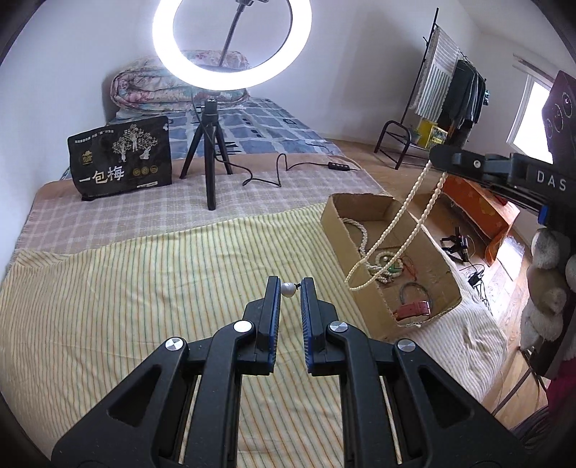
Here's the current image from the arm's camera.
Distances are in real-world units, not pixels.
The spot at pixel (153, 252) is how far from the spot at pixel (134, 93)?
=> From the spot at pixel (134, 93) to the spot at pixel (153, 252) it is 90.7 cm.
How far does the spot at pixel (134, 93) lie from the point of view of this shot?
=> Seen from the camera, the spot at pixel (134, 93) lies at a depth of 68.4 cm.
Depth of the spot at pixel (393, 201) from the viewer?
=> Relative to the camera, the spot at pixel (393, 201) sits at a depth of 42.6 cm.
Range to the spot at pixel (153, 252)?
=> Relative to the camera, the spot at pixel (153, 252) sits at a depth of 28.5 cm.
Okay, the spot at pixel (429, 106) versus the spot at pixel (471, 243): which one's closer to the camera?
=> The nearer to the camera, of the spot at pixel (429, 106) and the spot at pixel (471, 243), is the spot at pixel (471, 243).
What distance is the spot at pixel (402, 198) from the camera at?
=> The estimated depth of the spot at pixel (402, 198) from the camera is 132.7 cm.
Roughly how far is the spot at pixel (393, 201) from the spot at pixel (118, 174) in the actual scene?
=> A string stretched from the spot at pixel (393, 201) to the spot at pixel (118, 174) would measure 56.6 cm.
